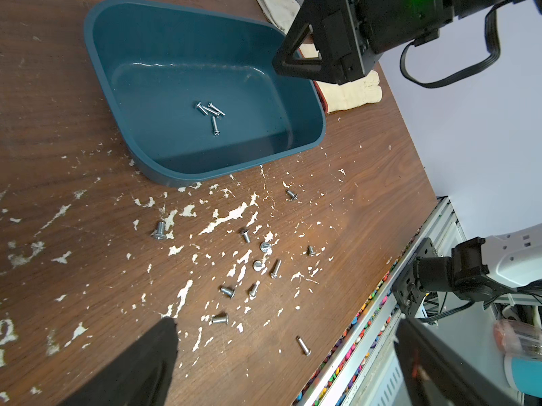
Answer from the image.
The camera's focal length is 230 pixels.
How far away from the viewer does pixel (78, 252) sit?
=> Looks like 20.3 centimetres.
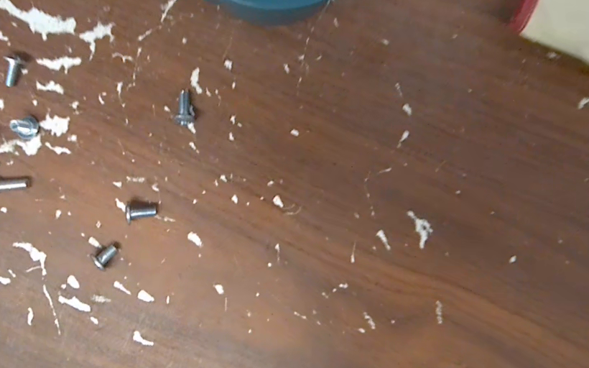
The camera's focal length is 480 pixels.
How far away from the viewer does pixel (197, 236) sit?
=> Looks like 25.3 centimetres.
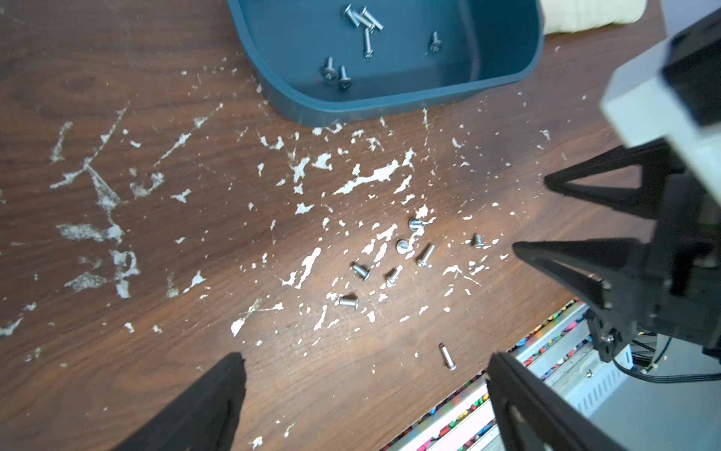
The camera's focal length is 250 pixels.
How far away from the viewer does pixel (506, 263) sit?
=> Looks like 28.4 centimetres.
